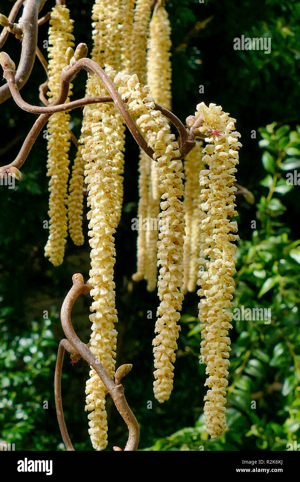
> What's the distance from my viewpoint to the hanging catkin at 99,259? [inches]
The depth of the hanging catkin at 99,259 is 7.7 in.
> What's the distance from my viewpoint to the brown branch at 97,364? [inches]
The depth of the brown branch at 97,364 is 7.4 in.
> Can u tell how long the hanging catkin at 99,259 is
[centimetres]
At its longest, the hanging catkin at 99,259 measures roughly 9.6 cm.
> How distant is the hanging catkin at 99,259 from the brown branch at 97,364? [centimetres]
The Euclidean distance from the brown branch at 97,364 to the hanging catkin at 99,259 measures 2.7 cm.
